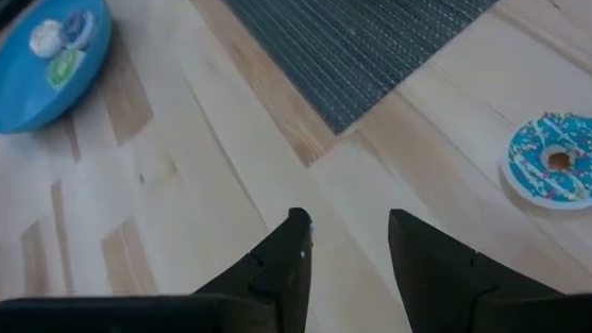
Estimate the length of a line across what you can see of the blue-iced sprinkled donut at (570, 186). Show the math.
Actual span ≈ 4.6 cm
Edges: (554, 207), (572, 114)
Span in pixels = sqrt((572 - 554)^2 + (207 - 114)^2) = 95 px
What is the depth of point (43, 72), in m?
0.41
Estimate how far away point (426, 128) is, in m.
0.21
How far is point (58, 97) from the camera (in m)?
0.34
